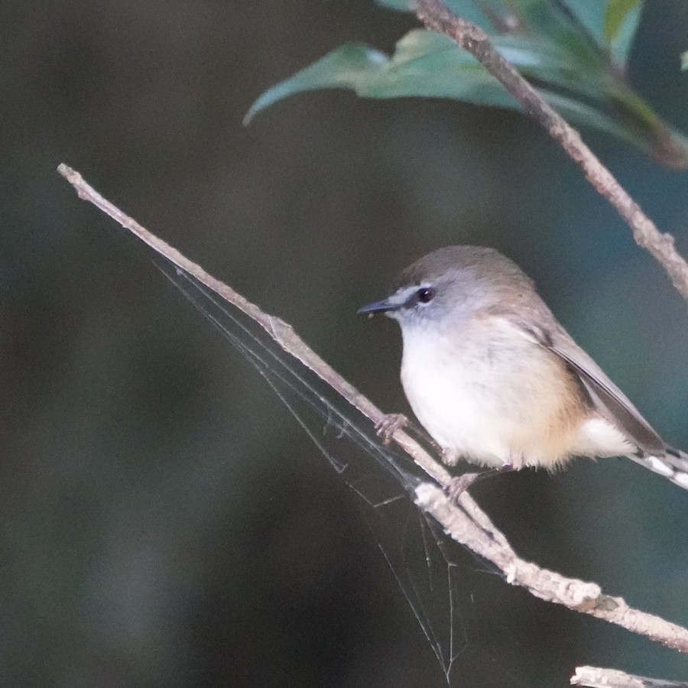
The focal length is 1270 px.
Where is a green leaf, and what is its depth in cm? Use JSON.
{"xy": [423, 79], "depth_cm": 27.9}
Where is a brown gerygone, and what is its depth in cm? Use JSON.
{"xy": [513, 375], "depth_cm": 28.9}
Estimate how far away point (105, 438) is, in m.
0.316
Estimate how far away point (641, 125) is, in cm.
30.2
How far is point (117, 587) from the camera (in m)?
0.313
